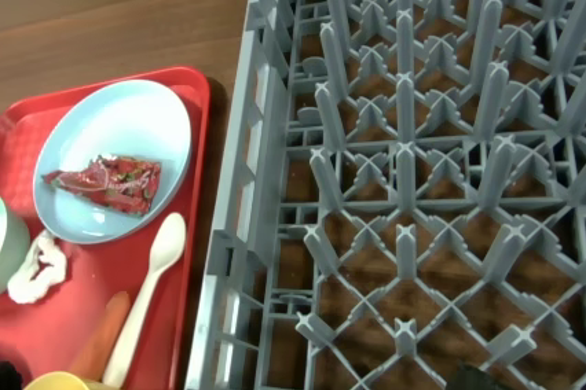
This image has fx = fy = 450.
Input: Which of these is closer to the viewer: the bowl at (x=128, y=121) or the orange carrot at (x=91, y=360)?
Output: the orange carrot
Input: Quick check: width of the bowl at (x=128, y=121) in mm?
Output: about 183 millimeters
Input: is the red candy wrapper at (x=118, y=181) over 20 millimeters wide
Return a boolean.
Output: true
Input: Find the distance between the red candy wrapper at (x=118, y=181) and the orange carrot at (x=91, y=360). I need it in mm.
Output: about 164 millimeters
